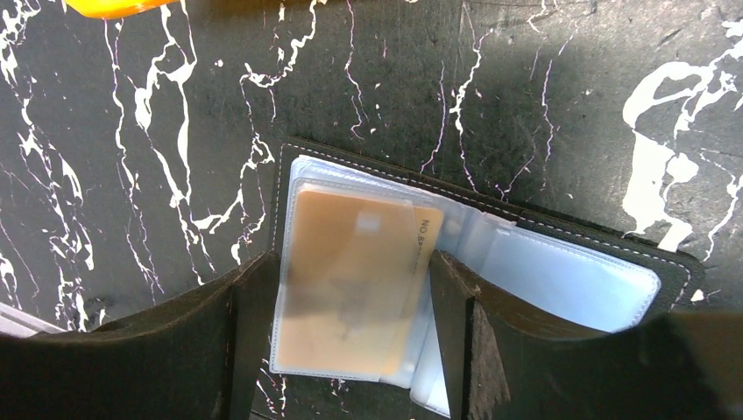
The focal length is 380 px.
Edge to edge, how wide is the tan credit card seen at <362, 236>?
0.05 meters

